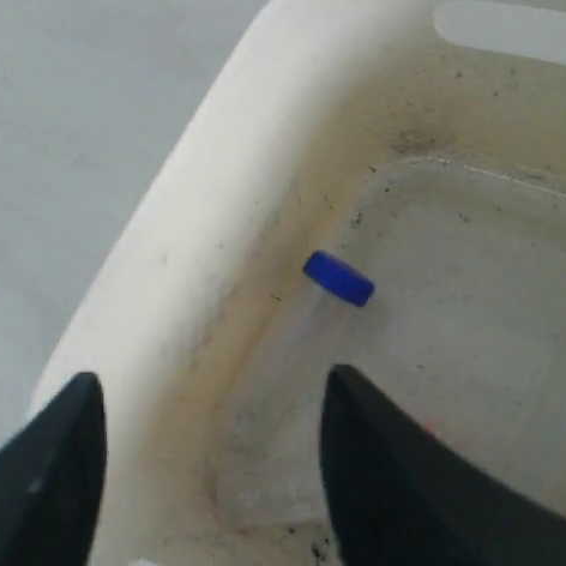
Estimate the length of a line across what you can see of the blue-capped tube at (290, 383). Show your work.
Actual size ≈ 13.5 cm
Opposite edges: (259, 524), (320, 251)
Size in pixels = √((320 − 259)² + (524 − 251)²) = 280 px
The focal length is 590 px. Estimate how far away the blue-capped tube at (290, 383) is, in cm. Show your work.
Depth = focal length × actual size / size in pixels = 590 × 13.5 / 280 = 28.4 cm
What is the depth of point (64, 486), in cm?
7.5
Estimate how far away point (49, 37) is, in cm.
49.3
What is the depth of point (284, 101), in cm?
23.8
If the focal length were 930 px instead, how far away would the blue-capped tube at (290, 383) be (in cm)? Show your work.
Depth = focal length × actual size / size in pixels = 930 × 13.5 / 280 = 44.8 cm
